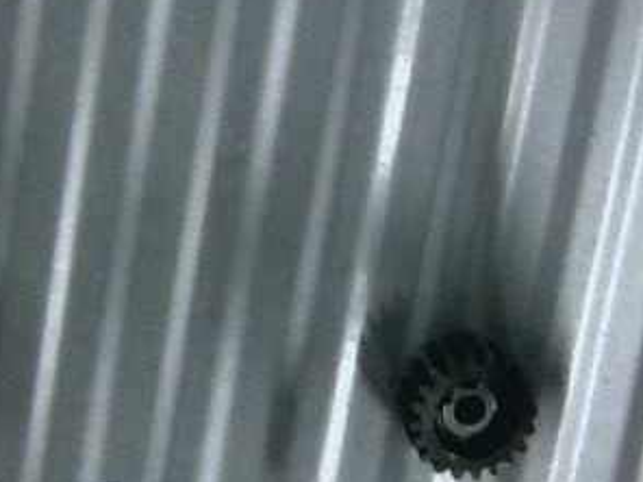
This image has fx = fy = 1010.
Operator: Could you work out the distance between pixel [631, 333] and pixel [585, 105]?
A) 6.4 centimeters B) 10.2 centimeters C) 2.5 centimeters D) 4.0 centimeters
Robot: D)
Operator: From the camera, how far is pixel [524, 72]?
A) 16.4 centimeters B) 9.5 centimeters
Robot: A)
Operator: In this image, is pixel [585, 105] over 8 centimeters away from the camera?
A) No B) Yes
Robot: B)
